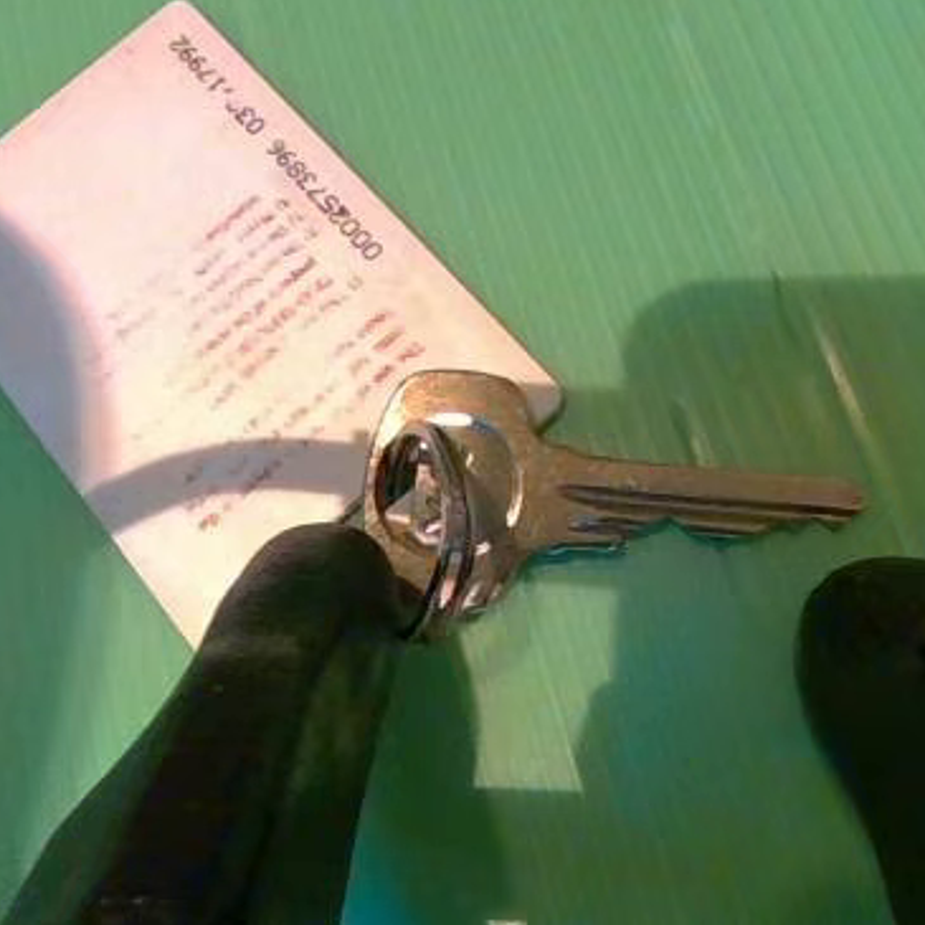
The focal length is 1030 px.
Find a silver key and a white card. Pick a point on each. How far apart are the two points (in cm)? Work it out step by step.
Silver key: pixel (457, 434), depth ≈ 10.8 cm
White card: pixel (198, 302), depth ≈ 12.2 cm
Difference across the image ≈ 3.6 cm
Depth difference = 12.2 - 10.8 = 1.4 cm
Total distance = √(difference across the image² + depth difference²) = √(3.6² + 1.4²) = 3.9 cm
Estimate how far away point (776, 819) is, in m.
0.101
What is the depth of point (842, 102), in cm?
12.2
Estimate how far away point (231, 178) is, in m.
0.126
